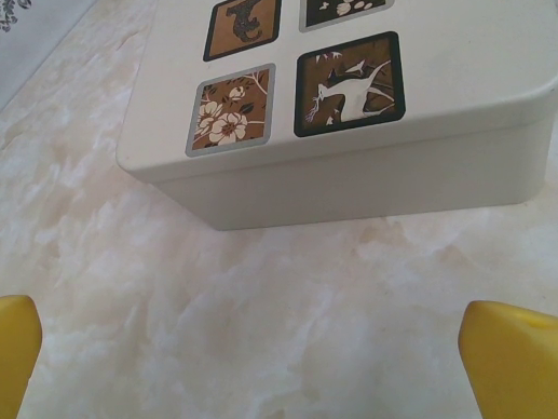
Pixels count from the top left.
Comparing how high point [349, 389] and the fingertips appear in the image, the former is lower.
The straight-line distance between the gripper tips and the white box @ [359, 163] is 0.091 metres.
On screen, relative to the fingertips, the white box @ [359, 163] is higher.
